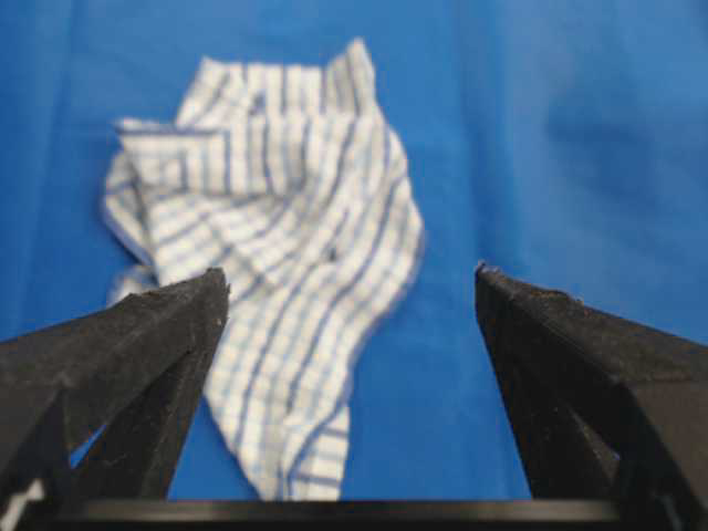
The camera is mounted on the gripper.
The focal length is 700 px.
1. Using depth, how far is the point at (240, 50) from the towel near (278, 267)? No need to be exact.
roughly 0.17 m
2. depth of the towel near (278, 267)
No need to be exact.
Close to 0.44 m.
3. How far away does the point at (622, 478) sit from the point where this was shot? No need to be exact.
About 0.09 m.
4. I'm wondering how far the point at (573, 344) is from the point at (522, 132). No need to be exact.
They're about 0.39 m apart.
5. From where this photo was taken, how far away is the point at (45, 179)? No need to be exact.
About 0.46 m from the camera.
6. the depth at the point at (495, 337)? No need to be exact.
That's 0.15 m.
